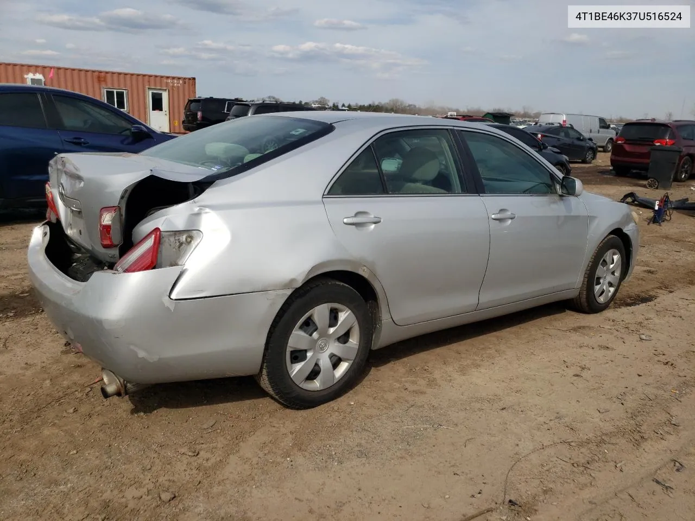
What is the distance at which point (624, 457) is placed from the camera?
9.87 ft

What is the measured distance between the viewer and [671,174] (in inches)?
592

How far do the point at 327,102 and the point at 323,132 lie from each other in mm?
33744

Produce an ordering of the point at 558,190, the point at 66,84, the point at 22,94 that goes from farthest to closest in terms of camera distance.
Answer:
the point at 66,84 → the point at 22,94 → the point at 558,190

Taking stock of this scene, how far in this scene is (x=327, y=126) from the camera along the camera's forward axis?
353 centimetres

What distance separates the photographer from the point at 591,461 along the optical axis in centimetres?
296

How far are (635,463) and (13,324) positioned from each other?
402 centimetres

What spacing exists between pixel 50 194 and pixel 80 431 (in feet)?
4.61

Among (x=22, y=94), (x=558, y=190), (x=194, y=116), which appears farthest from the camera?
(x=194, y=116)

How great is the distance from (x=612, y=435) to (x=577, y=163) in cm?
2186

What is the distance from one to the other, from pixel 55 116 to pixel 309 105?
12.5 m

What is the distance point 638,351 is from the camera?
14.5 feet

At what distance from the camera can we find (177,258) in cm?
270

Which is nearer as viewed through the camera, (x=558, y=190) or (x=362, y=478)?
(x=362, y=478)

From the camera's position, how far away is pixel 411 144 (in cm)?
376

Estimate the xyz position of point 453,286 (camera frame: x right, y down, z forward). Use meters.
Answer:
(0.67, 0.16, 3.79)

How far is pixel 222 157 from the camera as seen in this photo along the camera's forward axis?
3.43 m

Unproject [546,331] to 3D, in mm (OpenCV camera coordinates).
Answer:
(1555, 558, 4719)

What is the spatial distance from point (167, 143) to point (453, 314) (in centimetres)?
223

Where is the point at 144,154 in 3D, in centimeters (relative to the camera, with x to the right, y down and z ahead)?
(-130, -68, 387)

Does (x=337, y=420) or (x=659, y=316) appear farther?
(x=659, y=316)

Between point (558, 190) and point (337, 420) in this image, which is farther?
point (558, 190)

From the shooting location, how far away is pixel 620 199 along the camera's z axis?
11805 millimetres
